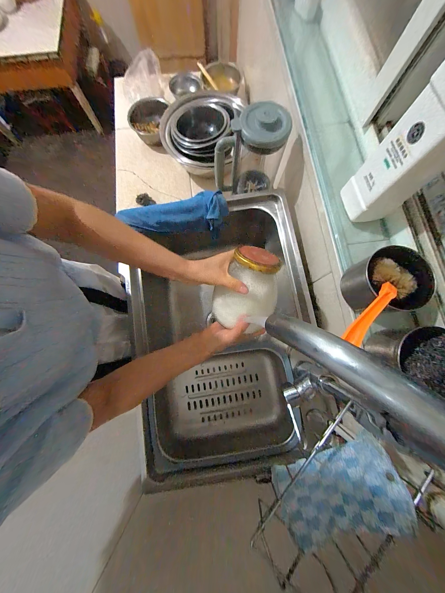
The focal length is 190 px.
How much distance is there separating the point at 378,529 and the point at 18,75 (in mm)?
2561

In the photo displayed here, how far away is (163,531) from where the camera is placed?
31.5 cm

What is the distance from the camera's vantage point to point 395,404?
0.099m

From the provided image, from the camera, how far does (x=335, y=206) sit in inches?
15.41

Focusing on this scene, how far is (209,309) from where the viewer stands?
0.685 meters

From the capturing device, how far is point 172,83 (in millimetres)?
770

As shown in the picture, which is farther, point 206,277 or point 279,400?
point 279,400

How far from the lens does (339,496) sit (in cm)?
20.6

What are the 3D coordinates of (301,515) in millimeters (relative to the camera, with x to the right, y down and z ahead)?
(88, 244, 209)

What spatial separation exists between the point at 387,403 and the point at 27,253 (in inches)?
14.51

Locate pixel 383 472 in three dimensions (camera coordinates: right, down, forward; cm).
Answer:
(17.4, 19.1, 20.3)

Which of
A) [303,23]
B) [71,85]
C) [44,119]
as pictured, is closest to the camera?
[303,23]

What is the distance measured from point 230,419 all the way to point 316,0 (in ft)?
3.649

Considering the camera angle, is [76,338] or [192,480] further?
[192,480]

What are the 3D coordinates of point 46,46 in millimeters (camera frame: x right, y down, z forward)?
(-1121, -1587, 1192)

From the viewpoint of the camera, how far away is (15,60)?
121.8 centimetres

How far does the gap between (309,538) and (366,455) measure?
108 mm

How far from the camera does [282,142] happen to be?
40.9 cm

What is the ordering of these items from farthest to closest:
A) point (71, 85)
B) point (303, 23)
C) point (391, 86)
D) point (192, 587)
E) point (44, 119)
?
1. point (44, 119)
2. point (71, 85)
3. point (303, 23)
4. point (391, 86)
5. point (192, 587)

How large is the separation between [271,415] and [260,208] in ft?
1.774

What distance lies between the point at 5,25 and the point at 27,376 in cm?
229.8

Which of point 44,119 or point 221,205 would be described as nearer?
point 221,205

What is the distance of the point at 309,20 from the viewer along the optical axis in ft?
1.681
